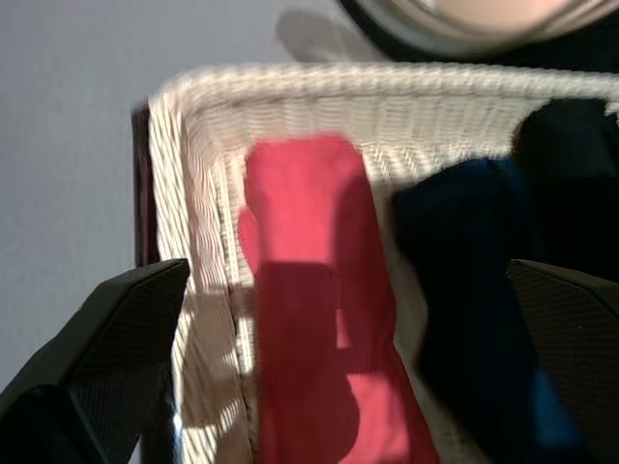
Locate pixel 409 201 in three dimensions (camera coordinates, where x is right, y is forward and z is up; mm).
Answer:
(75, 275, 26)

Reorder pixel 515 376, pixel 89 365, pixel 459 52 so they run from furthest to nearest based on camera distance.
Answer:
pixel 459 52 > pixel 515 376 > pixel 89 365

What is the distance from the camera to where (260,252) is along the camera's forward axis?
237 mm

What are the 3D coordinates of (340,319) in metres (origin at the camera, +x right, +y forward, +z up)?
(0.021, 0.228, -0.049)

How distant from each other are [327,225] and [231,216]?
0.068 meters

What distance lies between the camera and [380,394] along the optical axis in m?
0.221

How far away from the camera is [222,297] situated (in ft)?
0.778

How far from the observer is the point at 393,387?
0.738ft

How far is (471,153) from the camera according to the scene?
30.0 cm

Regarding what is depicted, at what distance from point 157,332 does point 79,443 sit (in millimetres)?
29

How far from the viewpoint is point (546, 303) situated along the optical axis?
92 mm

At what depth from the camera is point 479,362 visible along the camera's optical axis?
0.758 ft

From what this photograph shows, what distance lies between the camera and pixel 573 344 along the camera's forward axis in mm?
83

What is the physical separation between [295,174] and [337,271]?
0.067 m

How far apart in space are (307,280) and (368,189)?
7.5 centimetres

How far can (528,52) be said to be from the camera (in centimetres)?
31.5

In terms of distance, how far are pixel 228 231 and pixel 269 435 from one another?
5.00 inches

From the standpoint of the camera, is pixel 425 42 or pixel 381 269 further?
pixel 425 42

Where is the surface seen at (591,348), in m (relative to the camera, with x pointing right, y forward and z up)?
(0.059, 0.077, -0.023)

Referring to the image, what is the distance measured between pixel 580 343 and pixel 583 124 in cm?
26.8

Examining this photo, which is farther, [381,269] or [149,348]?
[381,269]

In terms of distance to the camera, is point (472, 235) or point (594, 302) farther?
point (472, 235)

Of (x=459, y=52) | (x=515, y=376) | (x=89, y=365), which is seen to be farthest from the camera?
(x=459, y=52)
